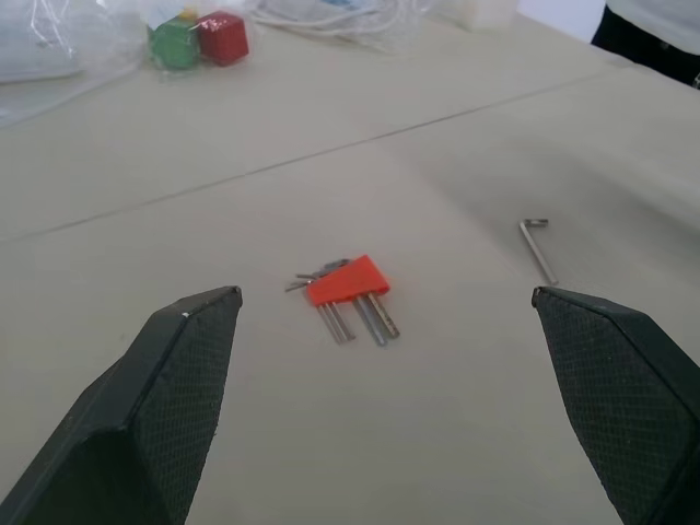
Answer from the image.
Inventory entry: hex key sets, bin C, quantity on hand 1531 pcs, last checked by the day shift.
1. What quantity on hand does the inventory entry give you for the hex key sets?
1531 pcs
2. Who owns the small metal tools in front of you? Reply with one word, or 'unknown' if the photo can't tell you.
Unknown
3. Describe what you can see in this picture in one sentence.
Between two dark gripper fingers, a set of metal hex keys in a red-orange holder lies on a pale surface, with a single bent metal key to the right and plastic-wrapped items in the background.
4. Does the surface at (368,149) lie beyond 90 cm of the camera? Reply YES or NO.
NO
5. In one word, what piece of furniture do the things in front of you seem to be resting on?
Table
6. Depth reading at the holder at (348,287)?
Roughly 26.6 cm from the viewpoint.
